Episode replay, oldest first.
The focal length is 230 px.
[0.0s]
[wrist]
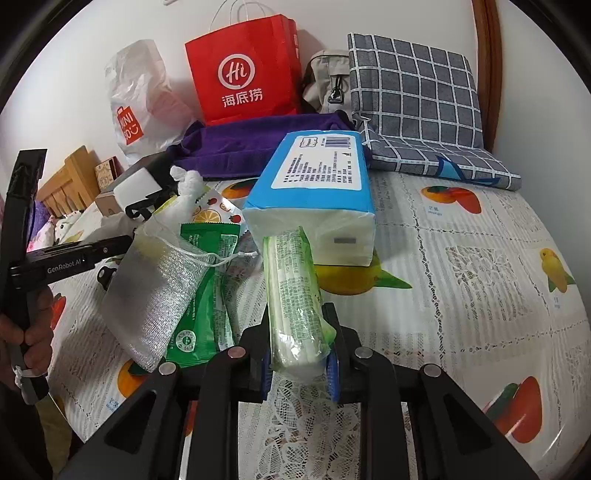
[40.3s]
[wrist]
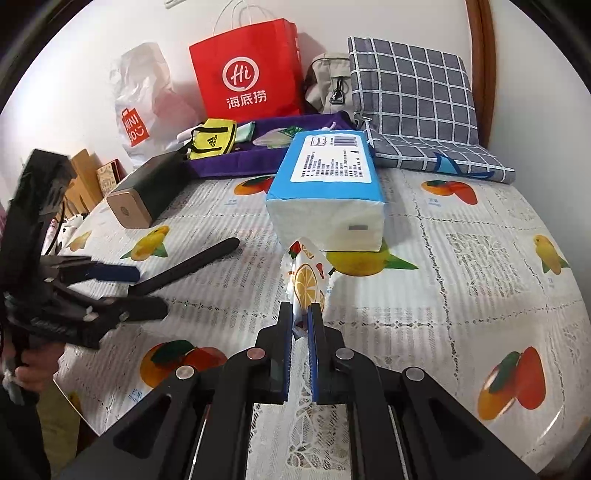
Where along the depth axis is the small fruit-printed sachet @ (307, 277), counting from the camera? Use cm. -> 13.0 cm
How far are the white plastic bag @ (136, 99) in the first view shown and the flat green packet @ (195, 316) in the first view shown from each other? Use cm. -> 51.9 cm
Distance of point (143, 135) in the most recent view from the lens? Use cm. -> 40.4 cm
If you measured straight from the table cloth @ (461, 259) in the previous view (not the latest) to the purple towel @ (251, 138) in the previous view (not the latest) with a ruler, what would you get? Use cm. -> 42.0 cm
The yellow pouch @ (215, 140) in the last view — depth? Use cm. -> 35.4 cm
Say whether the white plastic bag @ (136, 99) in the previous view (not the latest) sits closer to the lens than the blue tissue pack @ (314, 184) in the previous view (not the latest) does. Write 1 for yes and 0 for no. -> 0
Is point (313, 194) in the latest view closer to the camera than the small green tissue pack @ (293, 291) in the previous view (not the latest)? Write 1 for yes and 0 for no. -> 0
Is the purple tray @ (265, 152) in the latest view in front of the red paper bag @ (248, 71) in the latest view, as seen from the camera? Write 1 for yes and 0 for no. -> 1
